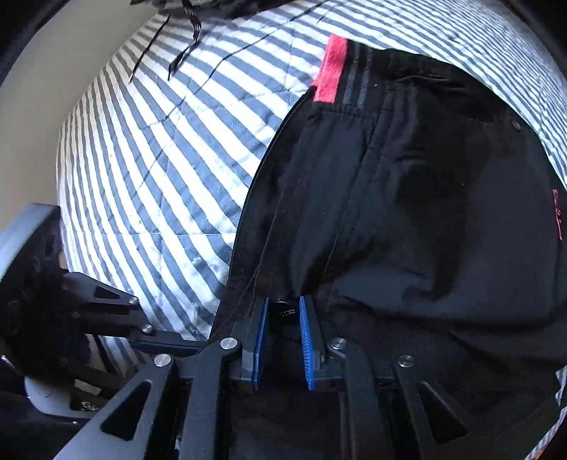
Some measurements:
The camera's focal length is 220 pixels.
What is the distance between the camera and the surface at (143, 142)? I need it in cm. 15.8 cm
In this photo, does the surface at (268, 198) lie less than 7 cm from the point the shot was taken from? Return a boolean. False
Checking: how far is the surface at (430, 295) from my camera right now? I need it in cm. 10.6 cm
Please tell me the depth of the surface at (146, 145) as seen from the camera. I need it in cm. 15.6 cm
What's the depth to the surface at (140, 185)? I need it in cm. 15.6 cm
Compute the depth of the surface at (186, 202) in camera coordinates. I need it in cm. 14.2 cm
